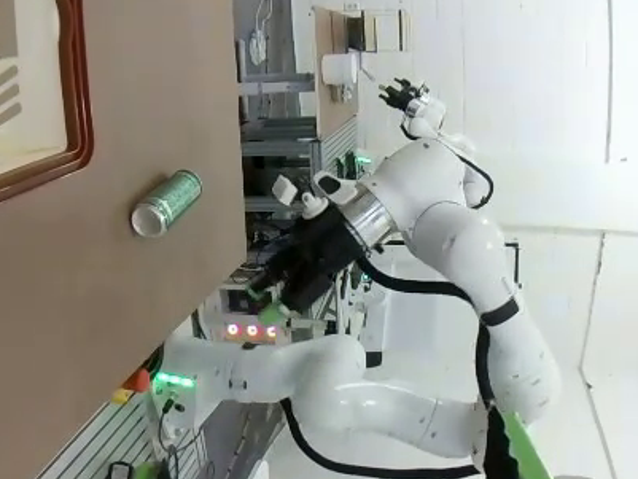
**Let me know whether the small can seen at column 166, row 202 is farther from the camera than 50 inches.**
no

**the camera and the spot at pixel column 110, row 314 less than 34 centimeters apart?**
no

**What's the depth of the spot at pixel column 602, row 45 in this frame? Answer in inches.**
Approximately 157.3 inches.

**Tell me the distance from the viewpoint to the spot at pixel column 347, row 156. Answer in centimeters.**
I'd estimate 307.7 centimeters.

